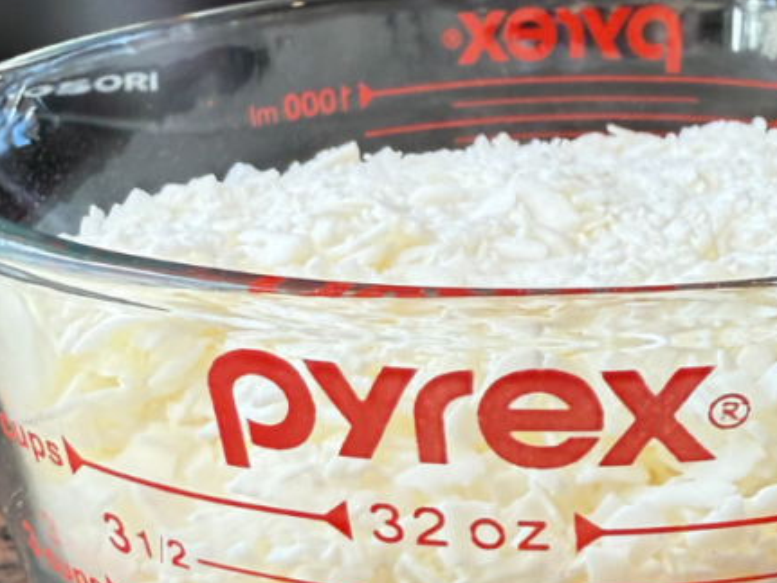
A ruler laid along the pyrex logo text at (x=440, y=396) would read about 0.05 m.
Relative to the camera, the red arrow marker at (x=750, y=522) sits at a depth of 0.20 m.
